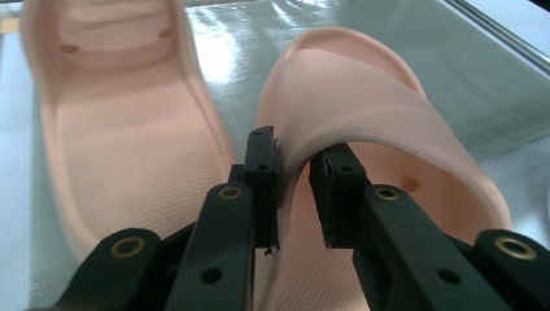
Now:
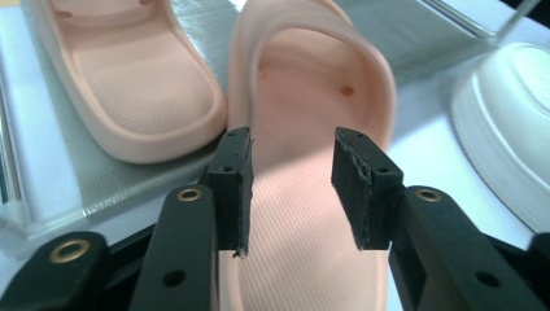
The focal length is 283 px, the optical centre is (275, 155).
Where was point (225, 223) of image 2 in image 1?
on the gripper
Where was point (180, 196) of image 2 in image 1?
on the gripper
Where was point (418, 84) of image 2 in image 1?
[498, 164]
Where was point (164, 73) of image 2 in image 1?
[163, 145]
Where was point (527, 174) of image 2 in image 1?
out of view
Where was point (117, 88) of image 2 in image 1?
[98, 167]
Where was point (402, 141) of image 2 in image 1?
hidden
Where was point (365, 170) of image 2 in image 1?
on the gripper
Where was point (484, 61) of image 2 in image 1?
out of view
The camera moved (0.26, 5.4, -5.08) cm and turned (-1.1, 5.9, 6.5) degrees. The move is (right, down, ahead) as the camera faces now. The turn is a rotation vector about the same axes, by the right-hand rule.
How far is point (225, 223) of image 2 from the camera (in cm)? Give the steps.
Match in image 1: it moves with the camera, so can't triangulate
Depth ≈ 8.0 cm
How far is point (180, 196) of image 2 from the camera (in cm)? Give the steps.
Match in image 1: it moves with the camera, so can't triangulate
Depth ≈ 7.4 cm
